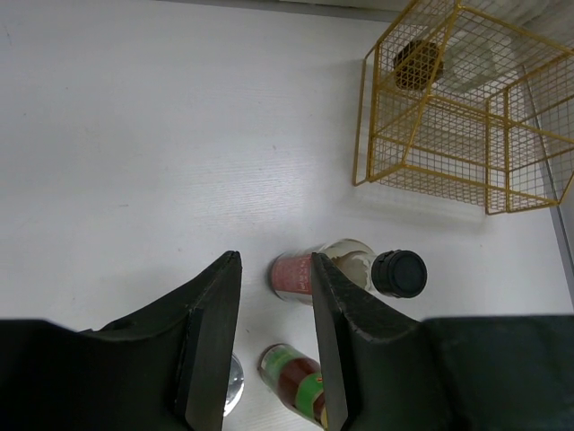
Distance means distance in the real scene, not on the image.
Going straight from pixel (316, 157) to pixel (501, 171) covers 339mm.
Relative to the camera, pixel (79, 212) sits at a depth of 393mm.
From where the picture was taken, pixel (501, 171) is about 594mm away.
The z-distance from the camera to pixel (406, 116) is 541mm.
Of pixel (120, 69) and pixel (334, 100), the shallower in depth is pixel (120, 69).
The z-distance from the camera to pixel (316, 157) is 497mm.
